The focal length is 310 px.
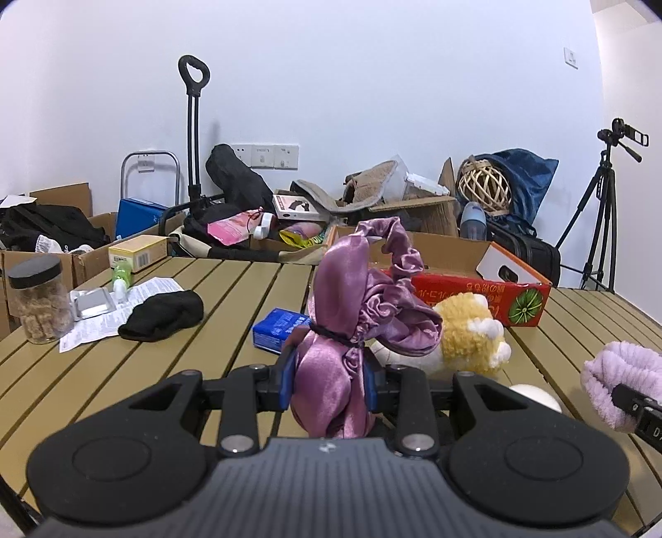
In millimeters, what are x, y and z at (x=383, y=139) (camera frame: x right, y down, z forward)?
(196, -499, 1033)

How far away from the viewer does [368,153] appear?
41.51 inches

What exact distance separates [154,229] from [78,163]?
0.809m

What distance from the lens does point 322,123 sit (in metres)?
1.019

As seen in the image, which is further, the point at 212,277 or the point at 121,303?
the point at 212,277

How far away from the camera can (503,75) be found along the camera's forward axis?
35.37 inches

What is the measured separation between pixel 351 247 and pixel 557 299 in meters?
0.596

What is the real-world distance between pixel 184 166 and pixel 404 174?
82.1 cm

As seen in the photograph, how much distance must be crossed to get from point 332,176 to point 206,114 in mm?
555

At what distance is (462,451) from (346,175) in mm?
1041

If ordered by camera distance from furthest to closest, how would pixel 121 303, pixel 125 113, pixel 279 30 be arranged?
1. pixel 125 113
2. pixel 279 30
3. pixel 121 303

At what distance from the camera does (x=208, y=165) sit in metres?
1.002

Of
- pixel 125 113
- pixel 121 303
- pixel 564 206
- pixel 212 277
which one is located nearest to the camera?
pixel 121 303

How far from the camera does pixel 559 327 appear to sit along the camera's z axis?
397mm

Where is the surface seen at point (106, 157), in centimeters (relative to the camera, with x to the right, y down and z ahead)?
(-99.1, -53.4, 103.5)

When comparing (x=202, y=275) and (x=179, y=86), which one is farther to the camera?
(x=179, y=86)

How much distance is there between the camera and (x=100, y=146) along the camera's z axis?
1.016 metres

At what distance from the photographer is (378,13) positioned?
0.844m

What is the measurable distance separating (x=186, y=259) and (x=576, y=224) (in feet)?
5.015

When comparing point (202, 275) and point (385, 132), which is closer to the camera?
point (202, 275)

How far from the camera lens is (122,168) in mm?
1039

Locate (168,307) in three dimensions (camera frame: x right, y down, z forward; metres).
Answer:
(-0.197, 0.037, 0.341)

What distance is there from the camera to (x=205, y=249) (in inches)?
26.51
